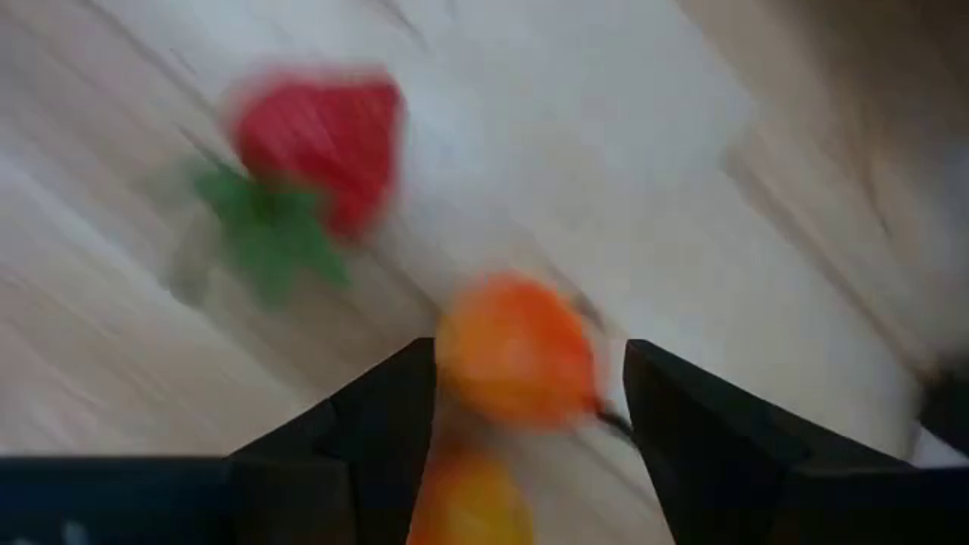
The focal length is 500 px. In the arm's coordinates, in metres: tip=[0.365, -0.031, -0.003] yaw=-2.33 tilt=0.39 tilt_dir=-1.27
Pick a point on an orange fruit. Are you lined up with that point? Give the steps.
Orange fruit: pixel (515, 351)
Going straight down, the gripper lands at: (534, 360)
Error right in the image ≈ -0.006 m
Error up in the image ≈ 0.003 m
Image right, in the arm's axes = (cos(yaw), sin(yaw)) = (cos(-2.33), sin(-2.33)) = (-0.688, -0.725)
Image up, in the arm's axes = (-sin(yaw), cos(yaw)) = (0.725, -0.688)
Move = error right × image right + error up × image up = -0.006 × (-0.688, -0.725) + 0.003 × (0.725, -0.688) = (0.006, 0.002) m
Goal = tip + move = (0.365, -0.031) + (0.006, 0.002) = (0.371, -0.029) m
Distance to move = √(0.006² + 0.002²) = 0.006 m
Lined up (within 0.02 m)? 0.006 < 0.02, so yes
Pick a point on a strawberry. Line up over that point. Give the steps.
Strawberry: pixel (326, 133)
Going straight down, the gripper lands at: (534, 360)
Error right in the image ≈ -0.043 m
Error up in the image ≈ 0.046 m
Image right, in the arm's axes = (cos(yaw), sin(yaw)) = (cos(-2.33), sin(-2.33)) = (-0.688, -0.725)
Image up, in the arm's axes = (-sin(yaw), cos(yaw)) = (0.725, -0.688)
Move = error right × image right + error up × image up = -0.043 × (-0.688, -0.725) + 0.046 × (0.725, -0.688) = (0.063, 0.000) m
Goal = tip + move = (0.365, -0.031) + (0.063, 0.000) = (0.428, -0.031) m
Distance to move = √(0.063² + 0.000²) = 0.063 m
Lined up already (within 0.02 m)? 0.063 ≥ 0.02, so no
